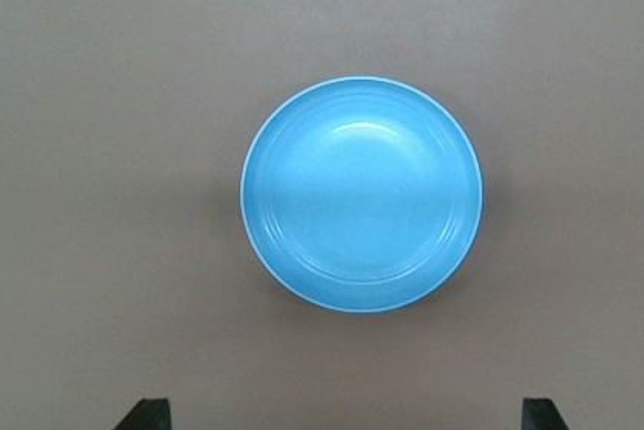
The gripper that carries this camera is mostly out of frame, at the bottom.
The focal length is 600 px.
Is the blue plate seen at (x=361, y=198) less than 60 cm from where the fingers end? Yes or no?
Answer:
yes
